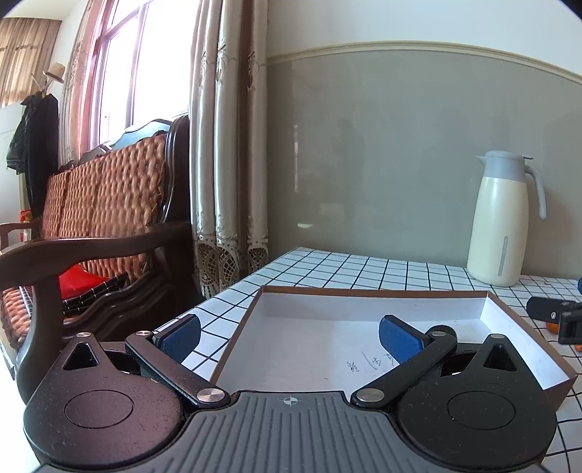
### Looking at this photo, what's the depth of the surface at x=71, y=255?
approx. 42.2 cm

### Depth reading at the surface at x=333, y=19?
approx. 57.1 cm

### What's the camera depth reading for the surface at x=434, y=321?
approx. 33.8 cm

